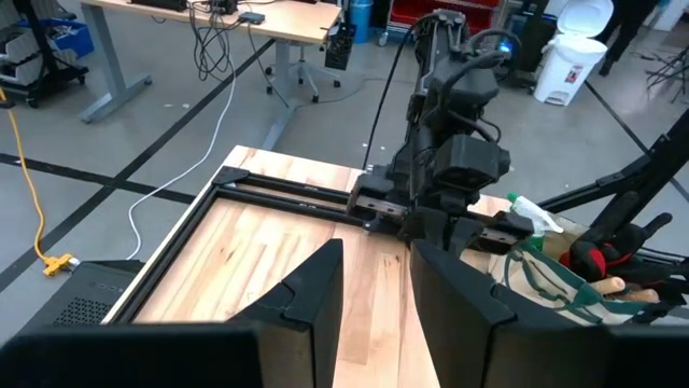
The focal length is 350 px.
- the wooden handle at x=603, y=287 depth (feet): 1.5
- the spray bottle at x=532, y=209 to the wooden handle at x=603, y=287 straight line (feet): 0.5
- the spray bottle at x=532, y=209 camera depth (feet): 1.8
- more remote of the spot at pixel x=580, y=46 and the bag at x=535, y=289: spot at pixel x=580, y=46
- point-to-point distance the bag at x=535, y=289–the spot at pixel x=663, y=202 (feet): 9.0
